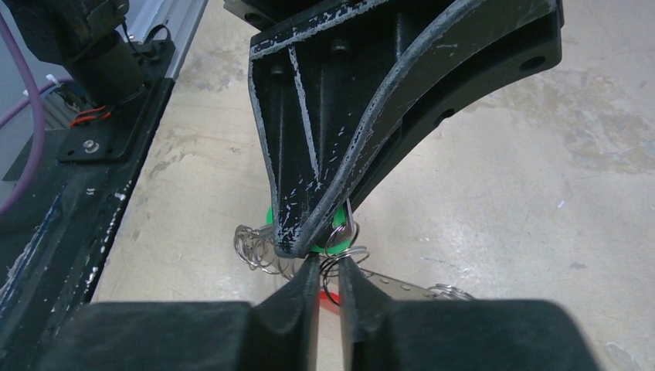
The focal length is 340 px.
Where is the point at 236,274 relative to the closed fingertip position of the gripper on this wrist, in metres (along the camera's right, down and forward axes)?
(-0.073, 0.031, 0.115)

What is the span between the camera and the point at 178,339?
32 millimetres

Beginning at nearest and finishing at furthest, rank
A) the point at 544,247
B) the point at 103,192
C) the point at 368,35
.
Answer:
the point at 368,35
the point at 544,247
the point at 103,192

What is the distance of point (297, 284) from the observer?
0.100m

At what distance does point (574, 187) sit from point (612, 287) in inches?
3.40

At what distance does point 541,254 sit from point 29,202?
1.458 feet

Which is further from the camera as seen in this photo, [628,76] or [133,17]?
[133,17]

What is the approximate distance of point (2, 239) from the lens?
28.6 centimetres

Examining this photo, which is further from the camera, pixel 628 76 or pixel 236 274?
pixel 628 76

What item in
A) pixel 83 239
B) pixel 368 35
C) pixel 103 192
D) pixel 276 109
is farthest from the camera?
pixel 103 192

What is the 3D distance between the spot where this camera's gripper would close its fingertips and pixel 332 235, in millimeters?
23

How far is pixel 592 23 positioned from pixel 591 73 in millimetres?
104

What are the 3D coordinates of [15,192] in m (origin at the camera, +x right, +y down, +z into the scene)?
(-0.270, 0.002, 0.281)

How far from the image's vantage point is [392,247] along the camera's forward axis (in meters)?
0.264

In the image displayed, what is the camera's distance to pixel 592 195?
27.8cm

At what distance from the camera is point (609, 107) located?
333mm

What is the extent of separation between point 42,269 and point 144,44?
287mm

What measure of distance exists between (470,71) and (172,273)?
257mm

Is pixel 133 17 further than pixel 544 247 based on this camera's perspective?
Yes

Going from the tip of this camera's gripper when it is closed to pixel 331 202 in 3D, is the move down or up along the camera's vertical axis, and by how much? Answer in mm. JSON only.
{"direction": "up", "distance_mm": 31}

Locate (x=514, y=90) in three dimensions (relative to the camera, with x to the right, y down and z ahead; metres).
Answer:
(0.193, -0.106, 0.356)

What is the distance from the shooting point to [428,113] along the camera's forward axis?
117 millimetres

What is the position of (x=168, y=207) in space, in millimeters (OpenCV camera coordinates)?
(-149, 16, 301)

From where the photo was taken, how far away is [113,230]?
0.290 m

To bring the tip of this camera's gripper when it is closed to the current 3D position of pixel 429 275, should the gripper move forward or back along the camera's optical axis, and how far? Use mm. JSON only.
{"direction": "forward", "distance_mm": 104}

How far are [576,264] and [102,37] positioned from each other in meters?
0.456

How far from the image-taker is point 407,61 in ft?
0.306
